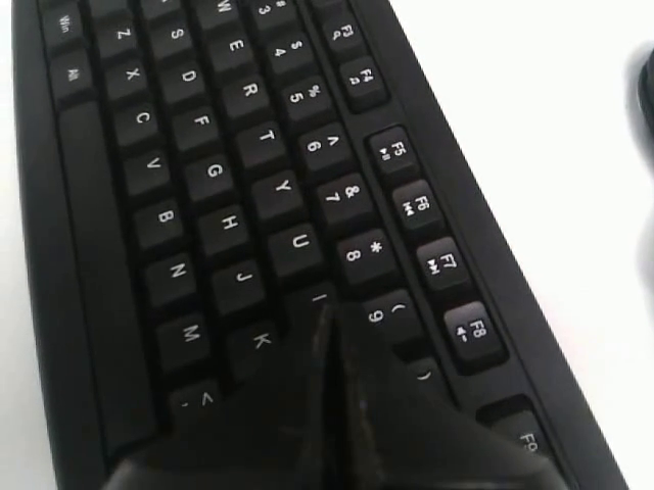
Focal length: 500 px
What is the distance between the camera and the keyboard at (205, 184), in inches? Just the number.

6.2

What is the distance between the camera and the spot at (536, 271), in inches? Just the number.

6.3

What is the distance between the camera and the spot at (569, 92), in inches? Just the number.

7.1

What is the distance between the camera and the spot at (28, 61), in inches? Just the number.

7.5

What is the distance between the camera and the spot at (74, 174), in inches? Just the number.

6.6

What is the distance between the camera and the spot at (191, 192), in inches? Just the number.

6.2

